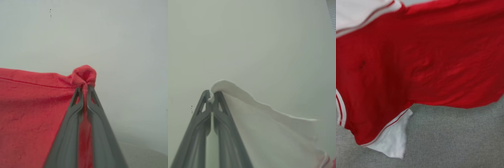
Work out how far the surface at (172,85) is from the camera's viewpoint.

465 millimetres

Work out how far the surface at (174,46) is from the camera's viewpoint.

485 millimetres

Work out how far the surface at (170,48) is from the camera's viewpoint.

475 millimetres

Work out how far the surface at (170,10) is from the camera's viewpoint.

492 millimetres

